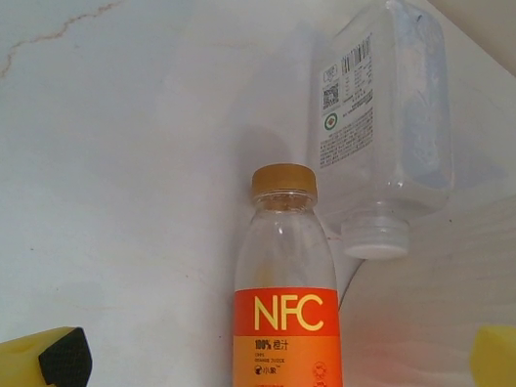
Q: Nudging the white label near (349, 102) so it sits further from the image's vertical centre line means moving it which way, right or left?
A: Right
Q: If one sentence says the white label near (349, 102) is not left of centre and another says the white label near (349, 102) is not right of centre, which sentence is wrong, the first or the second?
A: The second
